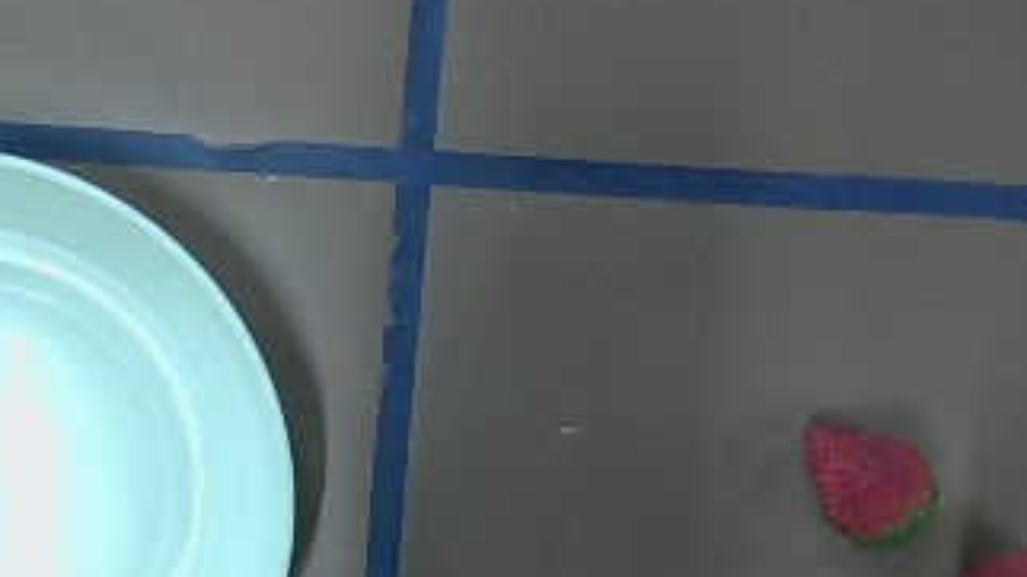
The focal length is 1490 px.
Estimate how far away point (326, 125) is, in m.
0.422
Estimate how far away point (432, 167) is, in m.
0.422
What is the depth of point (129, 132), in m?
0.424
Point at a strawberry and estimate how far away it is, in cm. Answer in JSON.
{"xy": [872, 482], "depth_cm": 40.7}
